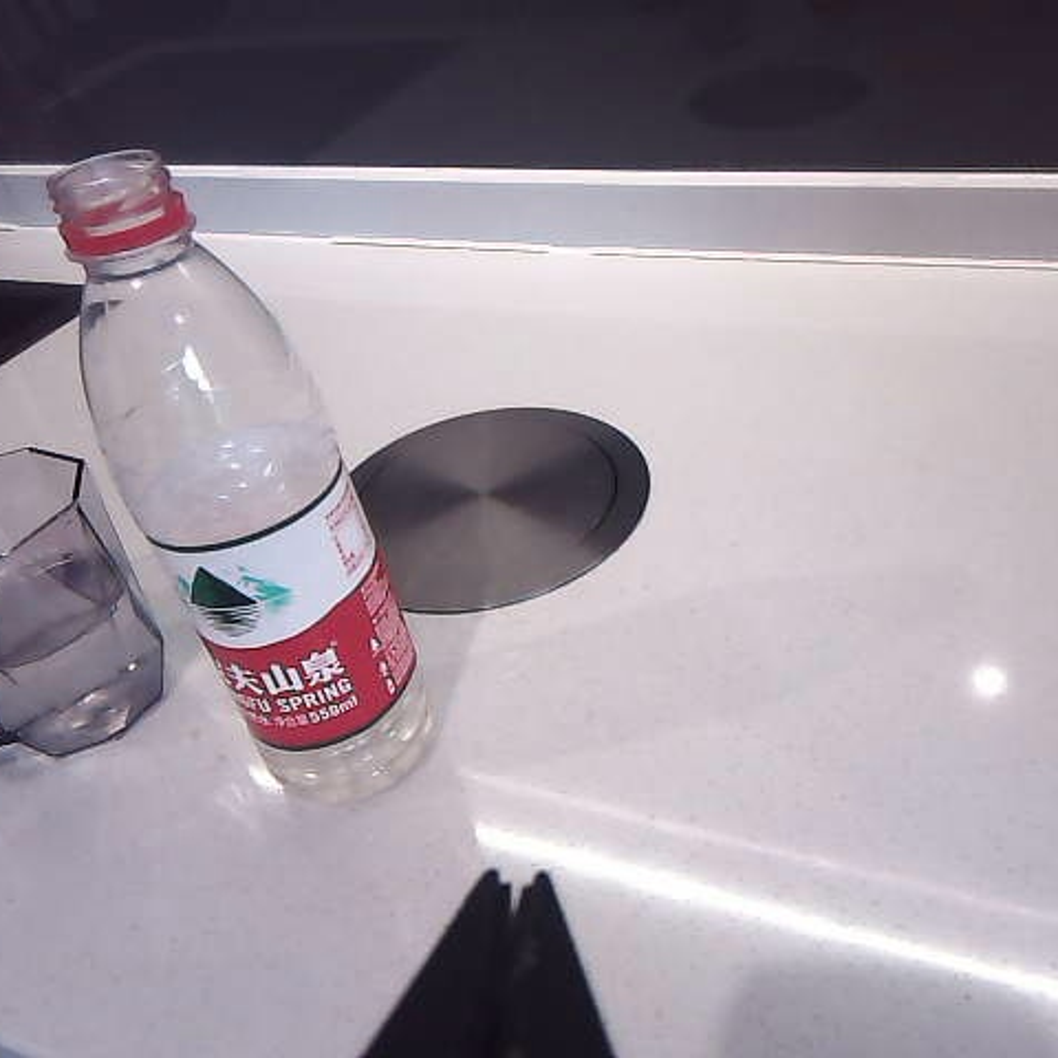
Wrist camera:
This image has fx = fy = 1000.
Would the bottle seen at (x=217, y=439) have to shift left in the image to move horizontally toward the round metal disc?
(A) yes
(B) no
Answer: (B)
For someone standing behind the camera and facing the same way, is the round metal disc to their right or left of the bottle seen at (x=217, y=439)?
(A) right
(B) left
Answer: (A)
